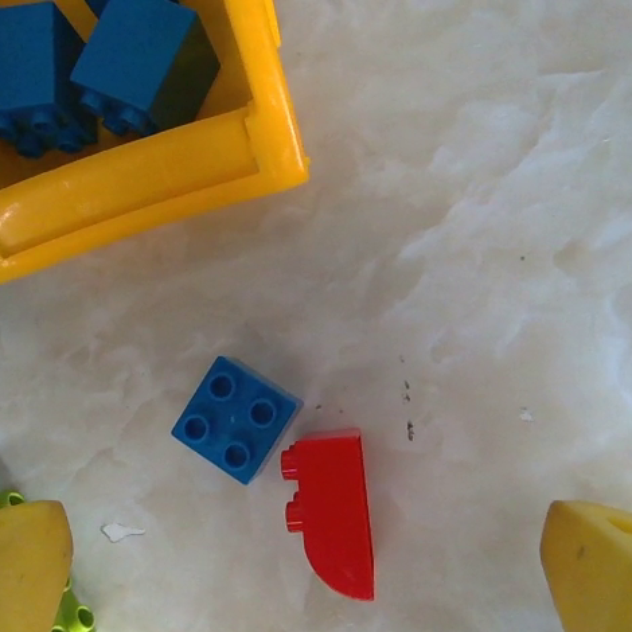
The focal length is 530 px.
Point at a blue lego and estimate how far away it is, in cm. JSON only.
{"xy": [237, 416], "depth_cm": 17.6}
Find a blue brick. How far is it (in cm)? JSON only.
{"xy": [147, 67], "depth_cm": 17.6}
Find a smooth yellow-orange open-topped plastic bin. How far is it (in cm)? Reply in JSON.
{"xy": [6, 214], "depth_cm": 16.6}
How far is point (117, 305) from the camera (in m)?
0.205
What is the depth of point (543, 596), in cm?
17.6
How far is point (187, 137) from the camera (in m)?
0.161
